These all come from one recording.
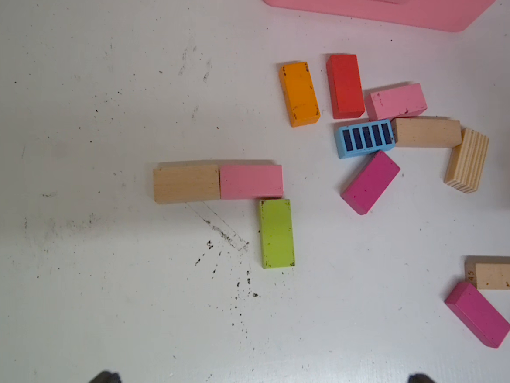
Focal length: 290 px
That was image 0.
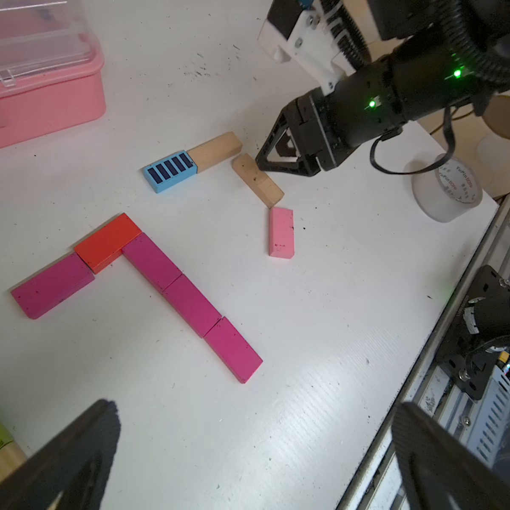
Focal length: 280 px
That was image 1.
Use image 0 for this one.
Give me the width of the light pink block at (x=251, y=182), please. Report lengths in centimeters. 3.1 centimeters.
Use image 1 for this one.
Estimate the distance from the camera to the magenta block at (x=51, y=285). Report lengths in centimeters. 26.1 centimeters.
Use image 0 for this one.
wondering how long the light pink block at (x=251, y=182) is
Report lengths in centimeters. 5.9 centimeters.
